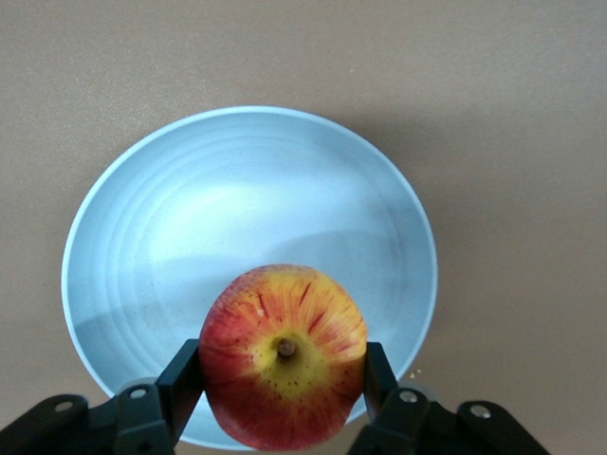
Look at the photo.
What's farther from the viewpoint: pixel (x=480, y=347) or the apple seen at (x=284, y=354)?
I think pixel (x=480, y=347).
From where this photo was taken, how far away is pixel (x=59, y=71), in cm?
18.2 cm.
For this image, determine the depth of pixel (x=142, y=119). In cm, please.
I'd say 19.2 cm.
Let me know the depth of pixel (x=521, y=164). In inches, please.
Approximately 8.9 in.
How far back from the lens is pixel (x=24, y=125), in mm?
It's roughly 186 mm from the lens.
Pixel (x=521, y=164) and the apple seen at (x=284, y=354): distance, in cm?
Somewhere around 18.8 cm.
